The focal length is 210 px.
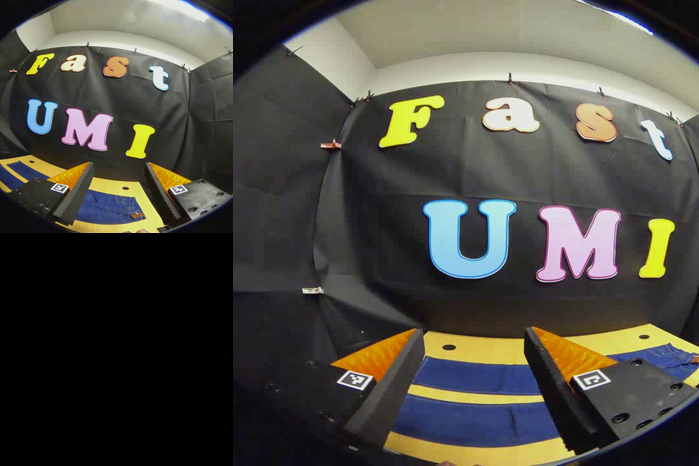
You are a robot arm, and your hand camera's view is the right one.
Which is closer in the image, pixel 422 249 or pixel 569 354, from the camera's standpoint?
pixel 569 354

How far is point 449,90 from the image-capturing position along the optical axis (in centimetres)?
74.0

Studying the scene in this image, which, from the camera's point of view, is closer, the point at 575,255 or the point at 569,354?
the point at 569,354

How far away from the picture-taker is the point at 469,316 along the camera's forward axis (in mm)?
769

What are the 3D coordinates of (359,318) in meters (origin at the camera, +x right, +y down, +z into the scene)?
(-0.462, 0.409, 0.736)

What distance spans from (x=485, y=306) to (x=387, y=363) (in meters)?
0.71

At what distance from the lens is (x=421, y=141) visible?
73.7 centimetres

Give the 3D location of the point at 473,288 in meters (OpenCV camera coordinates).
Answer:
(0.026, 0.234, 0.736)

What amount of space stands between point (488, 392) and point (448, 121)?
106.3 cm

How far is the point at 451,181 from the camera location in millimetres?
722

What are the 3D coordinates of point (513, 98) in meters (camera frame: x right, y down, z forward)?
(0.197, -0.676, 0.717)

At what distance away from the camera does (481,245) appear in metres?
0.71

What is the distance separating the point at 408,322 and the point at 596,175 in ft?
3.47

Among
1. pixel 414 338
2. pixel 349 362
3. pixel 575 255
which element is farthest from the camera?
pixel 575 255

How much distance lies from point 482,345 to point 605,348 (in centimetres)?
49.6

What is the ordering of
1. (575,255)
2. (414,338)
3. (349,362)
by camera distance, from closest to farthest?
(349,362) < (414,338) < (575,255)

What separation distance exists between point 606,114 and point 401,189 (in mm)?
995

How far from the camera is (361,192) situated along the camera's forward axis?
759 millimetres

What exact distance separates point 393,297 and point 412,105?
95.7 cm

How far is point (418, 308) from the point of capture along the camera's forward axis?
0.80 meters

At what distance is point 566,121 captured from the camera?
2.235ft

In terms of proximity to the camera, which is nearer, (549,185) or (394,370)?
(394,370)

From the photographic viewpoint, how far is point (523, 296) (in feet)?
2.33
